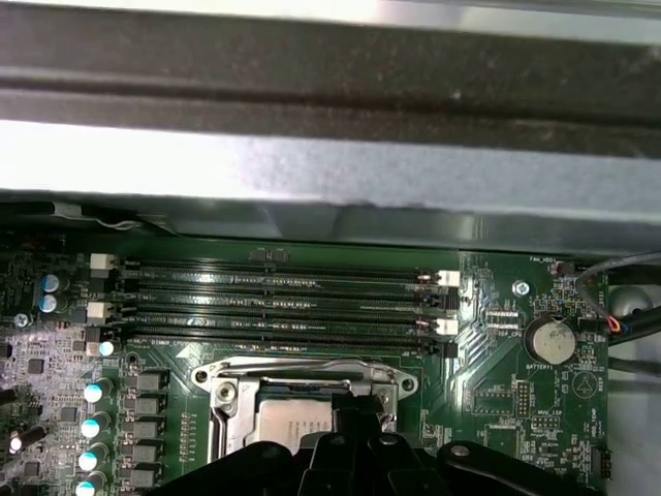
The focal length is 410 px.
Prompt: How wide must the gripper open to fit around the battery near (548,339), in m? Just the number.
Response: 0.023

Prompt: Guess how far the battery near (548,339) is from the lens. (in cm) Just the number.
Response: 18.6

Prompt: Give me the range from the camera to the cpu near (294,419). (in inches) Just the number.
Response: 7.0

